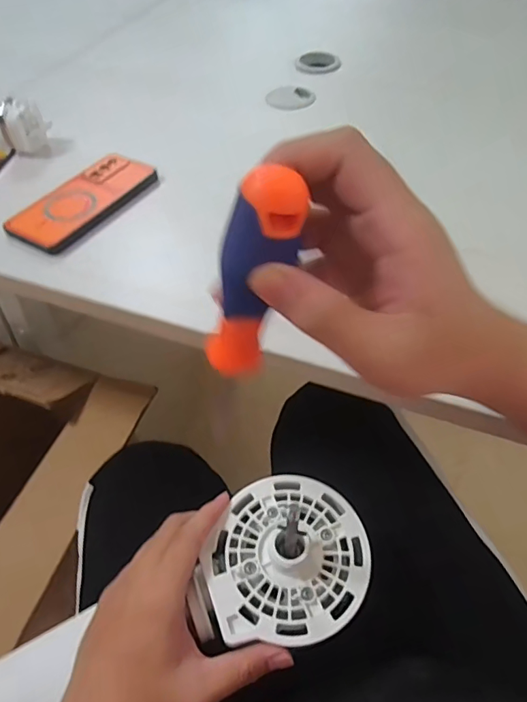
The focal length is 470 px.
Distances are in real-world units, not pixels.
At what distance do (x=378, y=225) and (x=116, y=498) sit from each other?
1.455ft

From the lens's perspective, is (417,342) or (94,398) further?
(94,398)

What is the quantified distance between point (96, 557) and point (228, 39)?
3.005 ft

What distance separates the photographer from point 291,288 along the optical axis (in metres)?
0.18

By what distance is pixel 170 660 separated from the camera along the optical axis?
29.4 centimetres

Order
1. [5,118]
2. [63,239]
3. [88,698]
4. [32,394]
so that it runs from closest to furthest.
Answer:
[88,698]
[63,239]
[5,118]
[32,394]

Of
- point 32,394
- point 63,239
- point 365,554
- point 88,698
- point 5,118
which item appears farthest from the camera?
point 32,394

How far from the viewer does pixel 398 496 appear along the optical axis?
503mm

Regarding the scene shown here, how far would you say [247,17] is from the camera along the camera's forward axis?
3.008 feet

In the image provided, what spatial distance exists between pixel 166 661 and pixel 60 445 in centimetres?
38.6

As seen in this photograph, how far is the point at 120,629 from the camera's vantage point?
11.76 inches

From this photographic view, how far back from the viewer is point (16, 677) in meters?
0.37

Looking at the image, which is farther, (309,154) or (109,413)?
(109,413)

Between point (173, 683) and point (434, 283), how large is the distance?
0.925 ft

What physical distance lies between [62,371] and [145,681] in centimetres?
48.8

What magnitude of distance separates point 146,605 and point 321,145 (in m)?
0.29

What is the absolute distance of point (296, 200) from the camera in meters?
0.18

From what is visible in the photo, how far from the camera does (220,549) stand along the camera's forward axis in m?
0.35

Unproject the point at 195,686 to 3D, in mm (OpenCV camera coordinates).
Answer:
(-42, 210, 294)

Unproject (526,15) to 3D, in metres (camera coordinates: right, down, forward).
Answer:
(0.498, -0.636, 0.892)

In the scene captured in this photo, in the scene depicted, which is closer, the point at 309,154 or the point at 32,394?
the point at 309,154

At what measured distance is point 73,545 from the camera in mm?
519

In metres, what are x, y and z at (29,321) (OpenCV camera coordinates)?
(-0.415, -0.053, 0.837)
